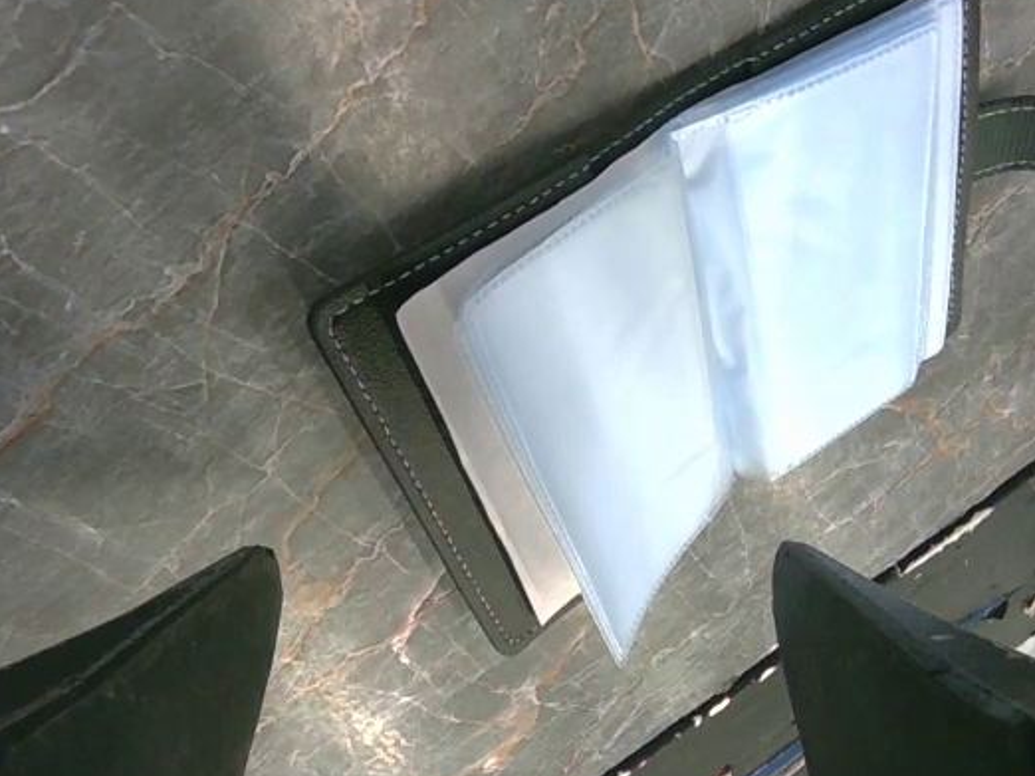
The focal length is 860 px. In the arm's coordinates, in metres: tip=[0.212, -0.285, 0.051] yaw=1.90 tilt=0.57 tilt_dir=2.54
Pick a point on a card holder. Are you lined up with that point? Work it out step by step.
Card holder: at (387, 338)
Where the gripper would land: (451, 472)
Error right in the image ≈ -0.011 m
Error up in the image ≈ 0.031 m
Image right, in the arm's axes = (cos(yaw), sin(yaw)) = (cos(1.90), sin(1.90)) = (-0.323, 0.946)
Image up, in the arm's axes = (-sin(yaw), cos(yaw)) = (-0.946, -0.323)
Move = error right · image right + error up · image up = -0.011 · (-0.323, 0.946) + 0.031 · (-0.946, -0.323) = (-0.026, -0.020) m
Target = tip + move = (0.212, -0.285) + (-0.026, -0.020) = (0.186, -0.305) m
Length of the move = √((-0.026)² + (-0.020)²) = 0.033 m
Lined up (within 0.02 m)? 0.033 ≥ 0.02, so no
